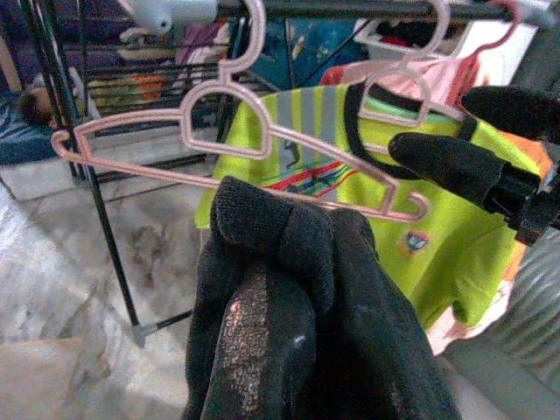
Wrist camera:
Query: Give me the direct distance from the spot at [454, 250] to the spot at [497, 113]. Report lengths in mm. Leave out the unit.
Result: 286
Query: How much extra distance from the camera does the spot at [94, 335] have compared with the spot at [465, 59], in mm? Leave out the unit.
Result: 429
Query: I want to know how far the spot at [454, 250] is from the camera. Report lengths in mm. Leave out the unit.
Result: 476
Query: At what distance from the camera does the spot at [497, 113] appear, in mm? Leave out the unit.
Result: 231
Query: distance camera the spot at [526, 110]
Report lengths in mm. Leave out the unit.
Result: 216
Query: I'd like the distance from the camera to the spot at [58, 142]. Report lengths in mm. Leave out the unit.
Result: 361
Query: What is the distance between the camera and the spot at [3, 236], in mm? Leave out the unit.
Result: 1092
